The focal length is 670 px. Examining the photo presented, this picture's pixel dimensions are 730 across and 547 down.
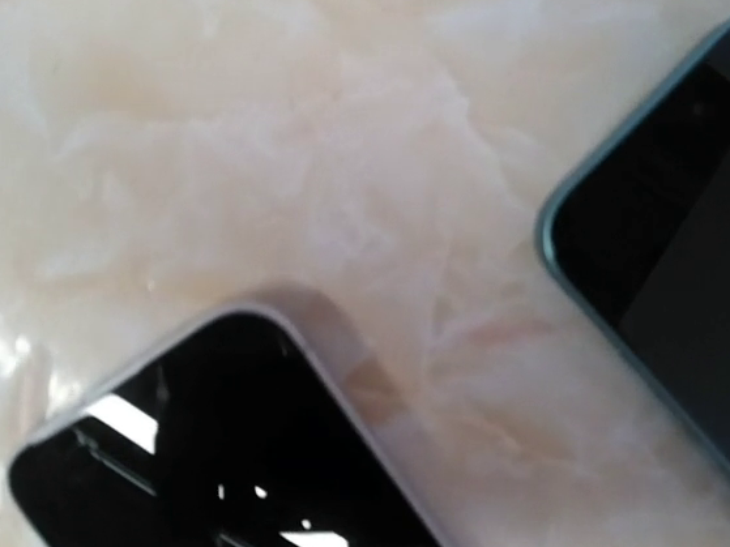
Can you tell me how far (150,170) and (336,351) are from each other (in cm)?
5.1

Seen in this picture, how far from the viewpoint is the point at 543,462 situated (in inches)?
5.25

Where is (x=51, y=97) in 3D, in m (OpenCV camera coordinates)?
(-0.064, -0.036, 0.126)

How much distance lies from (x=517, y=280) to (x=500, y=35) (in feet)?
0.16

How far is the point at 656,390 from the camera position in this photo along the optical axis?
12.7cm

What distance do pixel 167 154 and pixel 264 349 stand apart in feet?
0.14

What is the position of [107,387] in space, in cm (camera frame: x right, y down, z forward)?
(-5.2, 2.3, 12.9)

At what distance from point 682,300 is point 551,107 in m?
0.05

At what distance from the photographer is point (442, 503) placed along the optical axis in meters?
0.13

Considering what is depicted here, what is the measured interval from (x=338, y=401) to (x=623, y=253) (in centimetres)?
6.0

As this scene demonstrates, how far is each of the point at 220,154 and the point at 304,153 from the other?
1.7 cm

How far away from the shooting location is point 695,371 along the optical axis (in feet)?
0.41

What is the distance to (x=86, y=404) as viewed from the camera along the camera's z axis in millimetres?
129

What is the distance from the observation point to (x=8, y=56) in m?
0.12

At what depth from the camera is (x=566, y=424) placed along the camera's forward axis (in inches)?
5.23

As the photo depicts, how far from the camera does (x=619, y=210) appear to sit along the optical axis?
12.0cm

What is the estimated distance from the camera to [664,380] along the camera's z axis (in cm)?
12.4

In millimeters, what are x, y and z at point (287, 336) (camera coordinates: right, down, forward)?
(-14, 12, 122)
